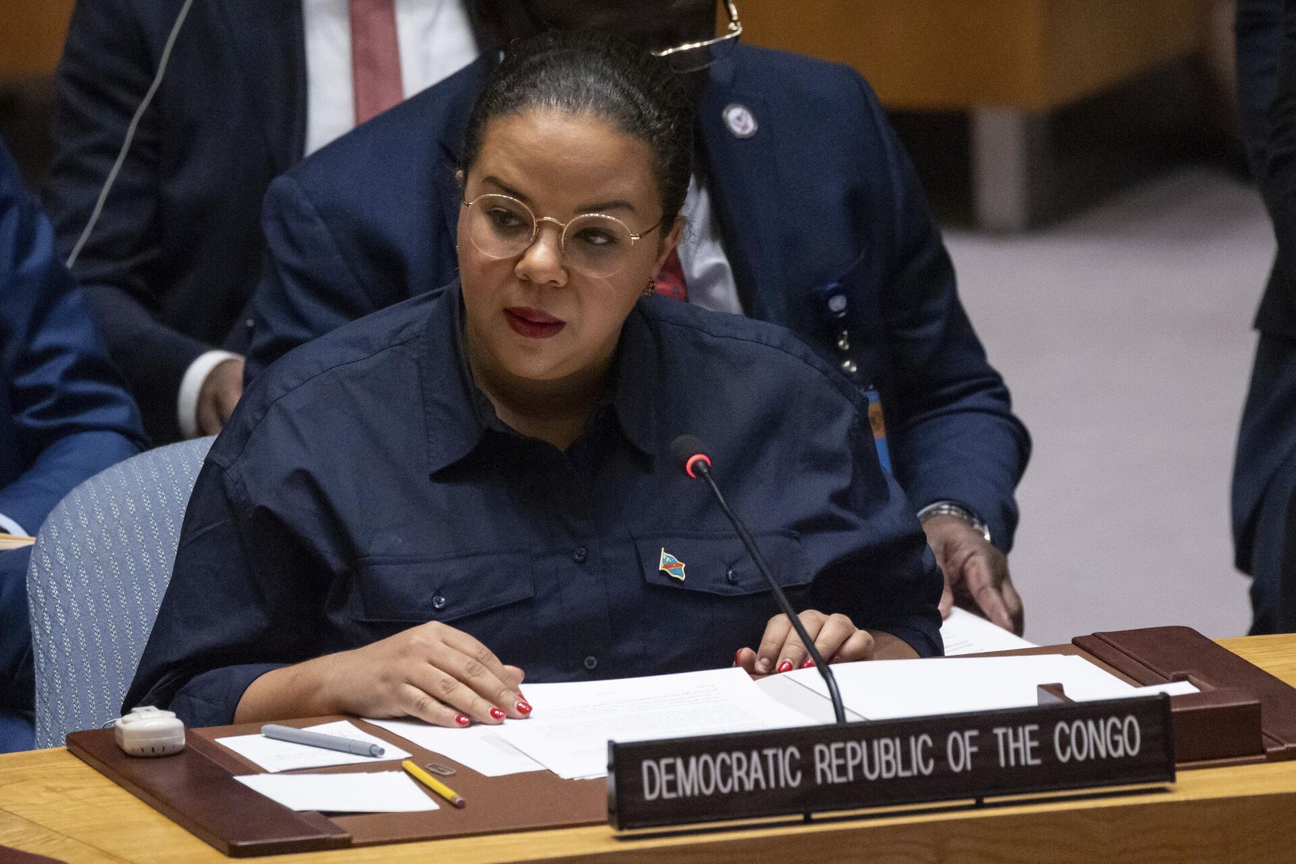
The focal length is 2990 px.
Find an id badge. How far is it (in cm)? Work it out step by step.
Location: (879, 428)
Edges: (871, 387), (888, 473)
Apparent size = sqrt((888 - 871)^2 + (473 - 387)^2) = 88 px
Real size: about 8.7 cm
Distance = focal length * real size / apparent size = 2990 * 8.7 / 88 = 295.6 cm
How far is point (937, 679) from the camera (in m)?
2.229
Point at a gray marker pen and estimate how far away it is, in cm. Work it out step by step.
Location: (320, 740)
Edges: (260, 728), (385, 752)
Apparent size = sqrt((385 - 260)^2 + (752 - 728)^2) = 127 px
Real size: about 9.1 cm
Distance = focal length * real size / apparent size = 2990 * 9.1 / 127 = 214.2 cm
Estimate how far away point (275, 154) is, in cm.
330.0
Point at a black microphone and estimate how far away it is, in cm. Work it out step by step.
Location: (701, 469)
Edges: (680, 435), (844, 720)
Apparent size = sqrt((844 - 680)^2 + (720 - 435)^2) = 329 px
Real size: about 25.1 cm
Distance = focal length * real size / apparent size = 2990 * 25.1 / 329 = 228.1 cm
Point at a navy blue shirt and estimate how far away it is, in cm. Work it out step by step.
Location: (528, 518)
Edges: (184, 538), (897, 486)
Apparent size = sqrt((897 - 184)^2 + (538 - 486)^2) = 715 px
Real size: about 58.1 cm
Distance = focal length * real size / apparent size = 2990 * 58.1 / 715 = 243.0 cm
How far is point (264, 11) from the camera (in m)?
3.258
